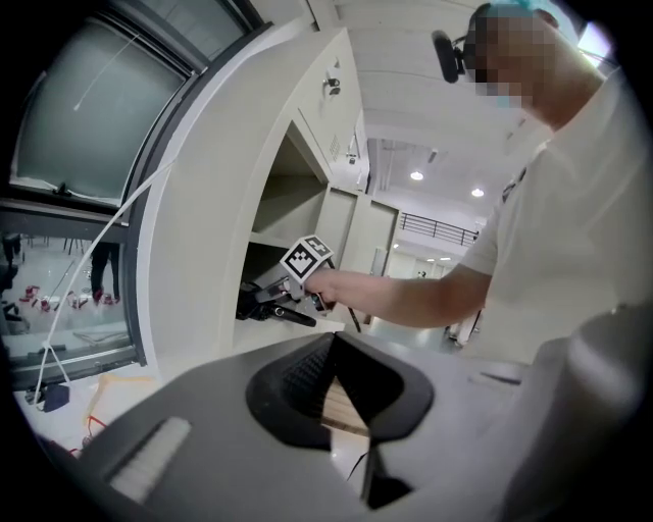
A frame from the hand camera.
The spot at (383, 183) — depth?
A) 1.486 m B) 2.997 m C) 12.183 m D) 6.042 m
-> D
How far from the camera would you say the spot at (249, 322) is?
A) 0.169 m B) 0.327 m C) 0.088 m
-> B
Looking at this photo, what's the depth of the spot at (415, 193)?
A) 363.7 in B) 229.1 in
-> B
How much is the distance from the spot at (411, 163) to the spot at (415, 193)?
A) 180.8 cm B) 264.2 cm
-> A
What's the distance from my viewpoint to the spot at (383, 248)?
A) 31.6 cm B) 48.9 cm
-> B
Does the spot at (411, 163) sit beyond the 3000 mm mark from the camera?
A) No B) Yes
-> B
